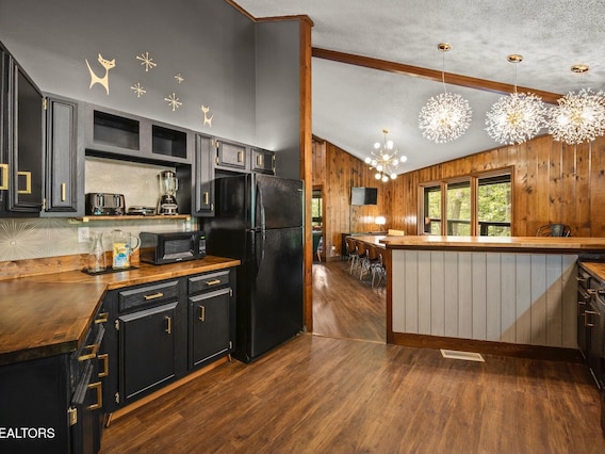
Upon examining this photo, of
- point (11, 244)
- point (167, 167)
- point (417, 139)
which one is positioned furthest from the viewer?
point (417, 139)

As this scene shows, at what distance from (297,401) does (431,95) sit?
180 inches

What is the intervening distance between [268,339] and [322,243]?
6.14 meters

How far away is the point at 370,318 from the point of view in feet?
13.3

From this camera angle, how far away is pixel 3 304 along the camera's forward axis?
1.49 meters

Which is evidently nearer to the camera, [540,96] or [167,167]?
[167,167]

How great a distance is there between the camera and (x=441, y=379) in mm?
2492

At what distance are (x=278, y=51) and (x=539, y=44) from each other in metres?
2.62

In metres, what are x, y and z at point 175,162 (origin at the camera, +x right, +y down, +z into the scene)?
(-1.10, -0.56, 2.72)

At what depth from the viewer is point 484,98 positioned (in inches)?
178

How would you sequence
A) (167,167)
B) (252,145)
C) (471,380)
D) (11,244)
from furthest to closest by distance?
1. (252,145)
2. (167,167)
3. (471,380)
4. (11,244)

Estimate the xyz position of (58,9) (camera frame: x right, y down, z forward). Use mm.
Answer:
(-1738, -1548, 2230)

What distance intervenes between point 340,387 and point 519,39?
350cm

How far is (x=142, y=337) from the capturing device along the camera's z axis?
2.06 m

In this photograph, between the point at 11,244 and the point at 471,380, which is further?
the point at 471,380

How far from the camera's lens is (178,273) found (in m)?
2.27

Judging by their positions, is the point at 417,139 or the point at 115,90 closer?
the point at 115,90

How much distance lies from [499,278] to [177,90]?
11.5ft

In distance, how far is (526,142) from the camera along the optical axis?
534 cm

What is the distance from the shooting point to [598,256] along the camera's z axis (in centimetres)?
269

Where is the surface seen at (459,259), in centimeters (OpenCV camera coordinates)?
(148, 31, 301)

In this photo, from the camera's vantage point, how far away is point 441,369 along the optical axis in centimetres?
267

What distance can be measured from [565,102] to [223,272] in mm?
3885
